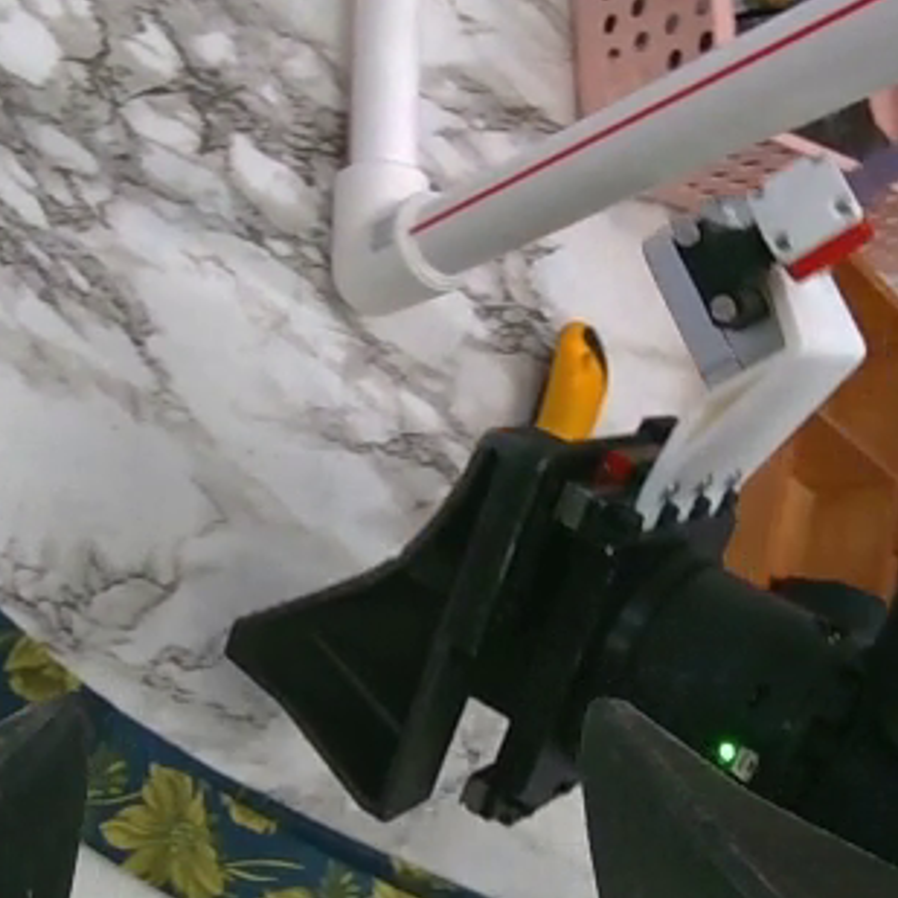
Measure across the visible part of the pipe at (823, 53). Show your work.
Real size: about 2.4 cm
Edge pixels: (801, 6), (847, 103)
Size in the image = sqrt((847 - 801)^2 + (103 - 6)^2) = 107 px
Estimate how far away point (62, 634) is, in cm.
33.6
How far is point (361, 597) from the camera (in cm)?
28.9
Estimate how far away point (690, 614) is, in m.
0.260
